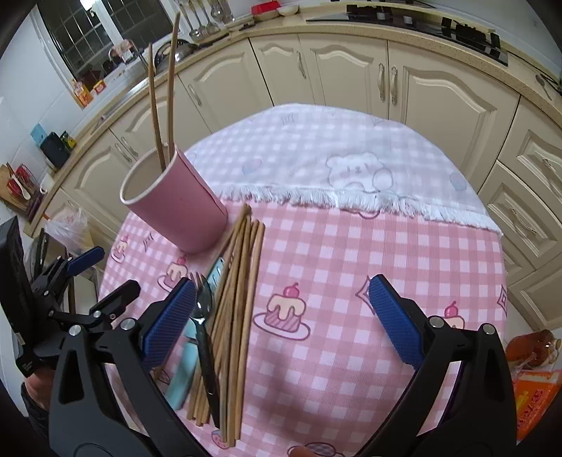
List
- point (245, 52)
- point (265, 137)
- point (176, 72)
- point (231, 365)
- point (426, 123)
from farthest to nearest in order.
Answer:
point (245, 52) > point (176, 72) > point (426, 123) > point (265, 137) > point (231, 365)

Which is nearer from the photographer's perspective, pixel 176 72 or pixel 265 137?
pixel 265 137

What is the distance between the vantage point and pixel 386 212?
20.9 centimetres

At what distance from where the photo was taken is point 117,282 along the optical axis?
0.848 feet

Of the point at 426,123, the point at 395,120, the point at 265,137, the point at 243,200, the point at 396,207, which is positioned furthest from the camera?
the point at 395,120

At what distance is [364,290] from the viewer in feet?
0.578

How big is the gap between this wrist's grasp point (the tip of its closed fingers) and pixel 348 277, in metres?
0.084

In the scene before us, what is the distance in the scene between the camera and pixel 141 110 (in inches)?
31.53

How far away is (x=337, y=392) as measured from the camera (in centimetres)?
13.2

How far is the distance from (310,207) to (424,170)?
149mm

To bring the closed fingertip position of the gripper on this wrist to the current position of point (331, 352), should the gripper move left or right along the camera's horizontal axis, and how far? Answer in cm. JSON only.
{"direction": "right", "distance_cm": 3.9}

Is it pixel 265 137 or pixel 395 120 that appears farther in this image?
pixel 395 120

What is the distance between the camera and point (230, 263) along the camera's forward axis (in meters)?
0.225

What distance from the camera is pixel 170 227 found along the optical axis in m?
0.201

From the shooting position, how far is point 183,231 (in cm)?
21.2

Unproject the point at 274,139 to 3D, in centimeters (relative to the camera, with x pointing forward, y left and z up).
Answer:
(32.0, 1.3, 11.9)

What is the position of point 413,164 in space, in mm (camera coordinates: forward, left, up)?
(226, -160, 63)

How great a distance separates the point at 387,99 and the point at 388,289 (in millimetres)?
729

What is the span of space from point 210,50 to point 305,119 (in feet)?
3.062

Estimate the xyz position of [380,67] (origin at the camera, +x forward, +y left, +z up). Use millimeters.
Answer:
(514, -307, 468)

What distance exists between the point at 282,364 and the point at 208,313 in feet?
0.281

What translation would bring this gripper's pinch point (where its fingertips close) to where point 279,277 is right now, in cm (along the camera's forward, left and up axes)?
(7.6, 0.5, -2.3)

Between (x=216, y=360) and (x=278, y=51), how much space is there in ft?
3.712

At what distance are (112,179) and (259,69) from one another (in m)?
1.025

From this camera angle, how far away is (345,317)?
16.8 centimetres

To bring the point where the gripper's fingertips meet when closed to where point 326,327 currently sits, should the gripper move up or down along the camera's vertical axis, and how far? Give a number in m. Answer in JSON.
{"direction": "down", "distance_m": 0.060}

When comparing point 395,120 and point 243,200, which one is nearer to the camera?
point 243,200
